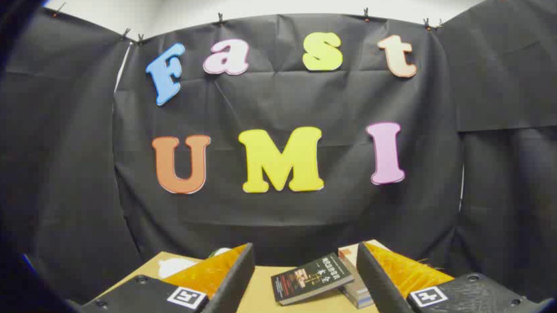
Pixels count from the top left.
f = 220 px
Operator: which of the dark book @ (312, 278) and point (131, 119) does the camera see from farther away
Answer in a sentence.
Robot: Point (131, 119) is the more distant one.
Operator: camera to point (447, 84) distance pls
I need it in metres. A rough figure will do. Answer in a sentence.
Robot: It's roughly 0.81m from the lens.
Operator: For the log: distance between point (131, 119) and point (447, 84)? I need it in metres. A rough figure will do. Tell me briefly.
Robot: Somewhere around 1.76m.
Operator: which one is more distant point (171, 45) or point (453, 194)
Answer in a sentence.
Robot: My answer is point (171, 45).
Operator: Along the viewing direction, how far away is point (424, 41)? I need it in metres. A rough figure will do. Tell me briefly.
Robot: About 0.83m.
Operator: Estimate the distance between the camera and point (331, 234). I need it in metres. A rough figure will do. Tell me briefly.
Robot: Roughly 0.89m.
Operator: Looking at this photo, what's the depth of point (451, 208)? I need it in metres. A rough figure will do. Answer in a sentence.
Robot: It's about 0.81m away.
Operator: How far would I have to move to get from the dark book @ (312, 278) to point (171, 45) in a straight line? I need it in metres. A rough figure will do. Tell me briefly.
Robot: Roughly 1.49m.
